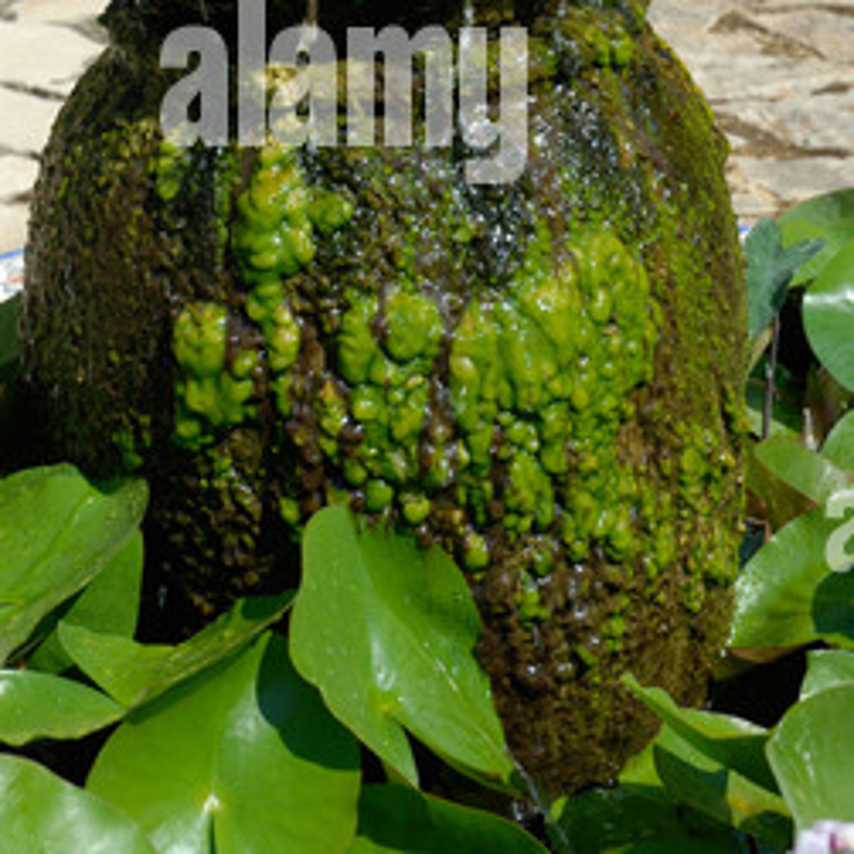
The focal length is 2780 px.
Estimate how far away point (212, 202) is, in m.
1.765
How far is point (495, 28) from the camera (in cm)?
178.8
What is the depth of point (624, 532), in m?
1.785
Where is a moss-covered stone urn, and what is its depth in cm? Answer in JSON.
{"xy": [399, 243], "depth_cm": 175.6}
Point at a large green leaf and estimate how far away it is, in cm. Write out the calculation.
Location: (396, 648)
Edges: (314, 518), (488, 777)
Apparent size = √((488 − 314)² + (777 − 518)²) = 312 px
True size ≈ 19.4 cm
Depth = focal length × true size / apparent size = 2780 × 19.4 / 312 = 172.9 cm
